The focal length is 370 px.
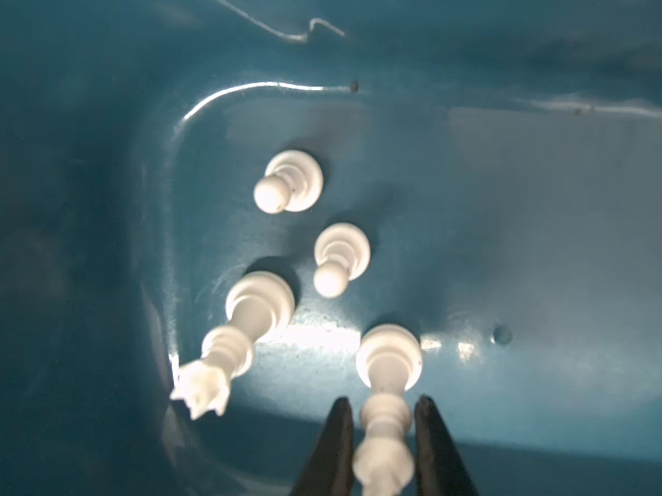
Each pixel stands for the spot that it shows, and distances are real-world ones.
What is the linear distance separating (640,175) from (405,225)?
6.4 centimetres

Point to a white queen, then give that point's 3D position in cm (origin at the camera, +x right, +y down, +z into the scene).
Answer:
[237, 335], at (-2.2, 1.9, 9.6)

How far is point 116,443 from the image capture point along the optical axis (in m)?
0.124

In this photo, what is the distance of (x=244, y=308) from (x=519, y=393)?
0.290ft

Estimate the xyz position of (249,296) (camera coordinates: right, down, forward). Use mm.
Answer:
(-22, 12, 111)

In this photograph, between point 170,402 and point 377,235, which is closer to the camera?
point 377,235

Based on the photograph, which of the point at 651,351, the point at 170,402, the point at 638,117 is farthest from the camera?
the point at 170,402

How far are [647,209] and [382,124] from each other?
0.249ft

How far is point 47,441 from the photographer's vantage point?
10.3 centimetres

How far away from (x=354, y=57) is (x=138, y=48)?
44 mm

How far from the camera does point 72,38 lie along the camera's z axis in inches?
2.60

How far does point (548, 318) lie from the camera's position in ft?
0.347

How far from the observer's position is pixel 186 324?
0.127 m

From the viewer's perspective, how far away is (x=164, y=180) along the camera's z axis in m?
0.111

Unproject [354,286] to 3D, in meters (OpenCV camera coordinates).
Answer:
(0.008, 0.010, 0.113)

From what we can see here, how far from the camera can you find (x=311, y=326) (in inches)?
4.75

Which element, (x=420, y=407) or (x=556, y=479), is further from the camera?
(x=556, y=479)

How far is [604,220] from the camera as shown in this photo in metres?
0.093
